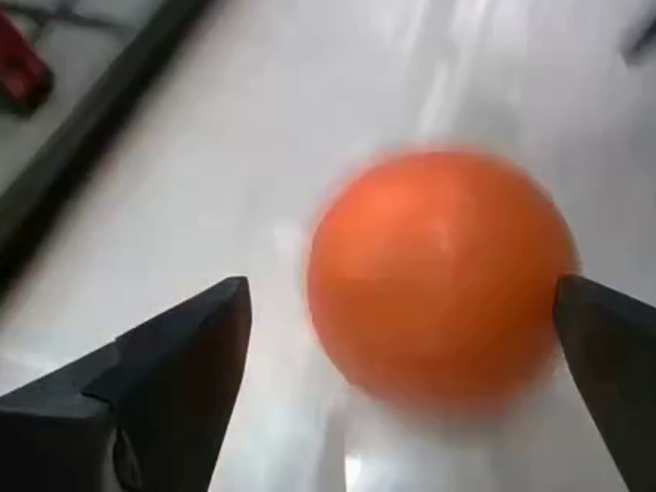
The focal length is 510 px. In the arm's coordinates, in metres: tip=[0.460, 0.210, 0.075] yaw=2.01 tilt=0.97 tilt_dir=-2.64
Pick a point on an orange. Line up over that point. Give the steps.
Orange: pixel (442, 256)
Where the gripper would land: (403, 313)
Gap right in the image ≈ 0.009 m
Gap up in the image ≈ 0.010 m
Image right, in the arm's axes = (cos(yaw), sin(yaw)) = (cos(2.01), sin(2.01)) = (-0.425, 0.905)
Image up, in the arm's axes = (-sin(yaw), cos(yaw)) = (-0.905, -0.425)
Move = gap right × image right + gap up × image up = 0.009 × (-0.425, 0.905) + 0.010 × (-0.905, -0.425) = (-0.013, 0.004) m
Target = tip + move = (0.460, 0.210) + (-0.013, 0.004) = (0.447, 0.214) m
Distance to move = √((-0.013)² + 0.004²) = 0.014 m
Lined up before moving (within 0.02 m)? 0.014 < 0.02, so yes
